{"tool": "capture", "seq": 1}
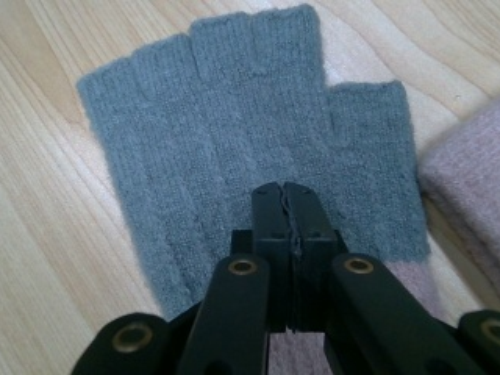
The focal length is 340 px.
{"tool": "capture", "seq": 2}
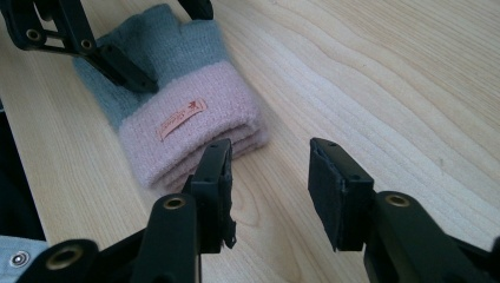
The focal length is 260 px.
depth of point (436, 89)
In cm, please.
15.7

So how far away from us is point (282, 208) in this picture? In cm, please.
14.6

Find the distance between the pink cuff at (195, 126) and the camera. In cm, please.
14.1

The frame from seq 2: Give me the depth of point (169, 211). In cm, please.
6.5

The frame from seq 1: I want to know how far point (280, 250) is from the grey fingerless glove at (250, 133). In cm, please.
5.5

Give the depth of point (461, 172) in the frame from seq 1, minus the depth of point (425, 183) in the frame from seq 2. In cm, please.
-2.3

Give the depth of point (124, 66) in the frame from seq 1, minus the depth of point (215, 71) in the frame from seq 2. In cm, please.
-3.0

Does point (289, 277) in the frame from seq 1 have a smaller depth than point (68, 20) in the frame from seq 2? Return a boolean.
true

